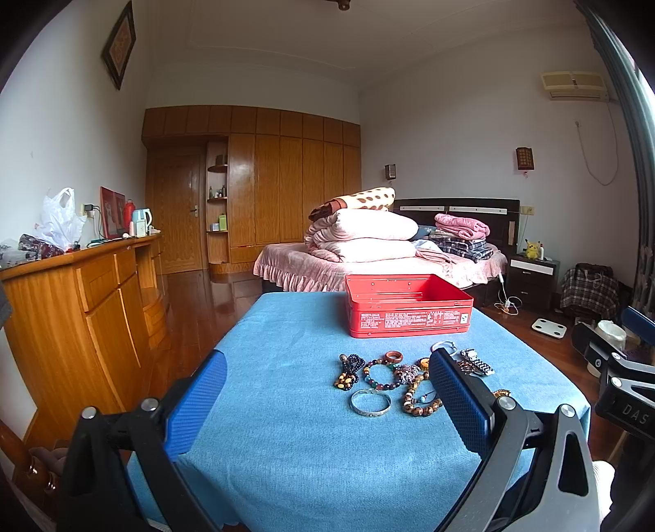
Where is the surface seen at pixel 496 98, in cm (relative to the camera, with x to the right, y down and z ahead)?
(196.7, -210.4, 184.5)

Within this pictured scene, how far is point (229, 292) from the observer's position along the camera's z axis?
2638 millimetres

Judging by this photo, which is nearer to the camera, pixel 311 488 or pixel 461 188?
pixel 311 488

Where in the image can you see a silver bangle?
[371,403]

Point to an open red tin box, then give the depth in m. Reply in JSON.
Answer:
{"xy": [409, 310], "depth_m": 0.436}

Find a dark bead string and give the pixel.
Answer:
(349, 371)

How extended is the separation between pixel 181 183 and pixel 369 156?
10.404ft

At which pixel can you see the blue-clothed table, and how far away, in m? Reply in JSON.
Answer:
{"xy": [287, 410], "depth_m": 0.265}

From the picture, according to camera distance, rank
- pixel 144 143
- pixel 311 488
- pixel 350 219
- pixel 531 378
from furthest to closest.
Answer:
pixel 144 143 → pixel 350 219 → pixel 531 378 → pixel 311 488

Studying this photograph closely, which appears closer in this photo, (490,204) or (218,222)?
(490,204)

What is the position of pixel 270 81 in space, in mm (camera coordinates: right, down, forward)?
(-922, -3189, 3064)

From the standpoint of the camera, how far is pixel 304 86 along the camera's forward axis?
3.345 meters

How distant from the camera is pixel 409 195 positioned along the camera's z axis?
3369 millimetres

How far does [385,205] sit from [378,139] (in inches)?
112.50

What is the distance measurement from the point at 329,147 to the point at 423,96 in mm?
1782

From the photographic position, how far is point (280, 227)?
3.722 metres

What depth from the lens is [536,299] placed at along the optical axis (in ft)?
5.537

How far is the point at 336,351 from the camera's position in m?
0.405

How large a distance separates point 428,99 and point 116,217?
4075 millimetres

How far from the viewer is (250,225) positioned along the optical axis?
137.51 inches

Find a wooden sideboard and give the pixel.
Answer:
(81, 294)

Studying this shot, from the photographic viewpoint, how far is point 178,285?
283.7cm
